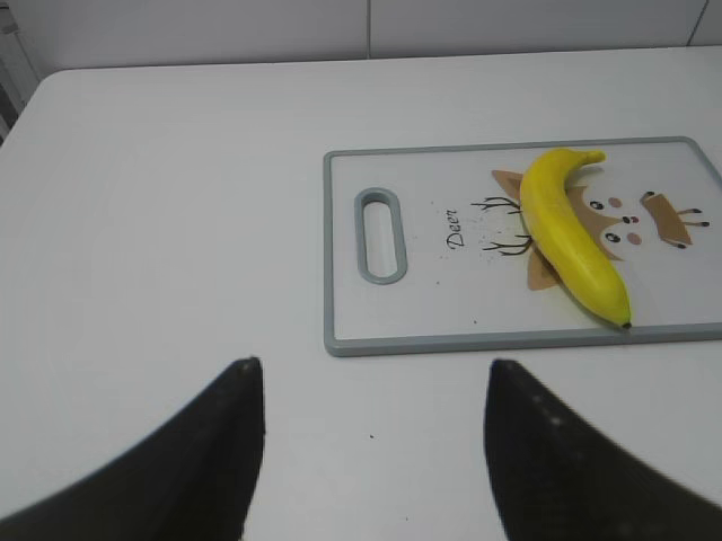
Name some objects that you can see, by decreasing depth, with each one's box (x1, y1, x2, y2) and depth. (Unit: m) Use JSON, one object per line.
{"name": "white cutting board", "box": [325, 138, 722, 355], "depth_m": 0.494}
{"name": "yellow banana", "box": [520, 149, 631, 328], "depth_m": 0.436}

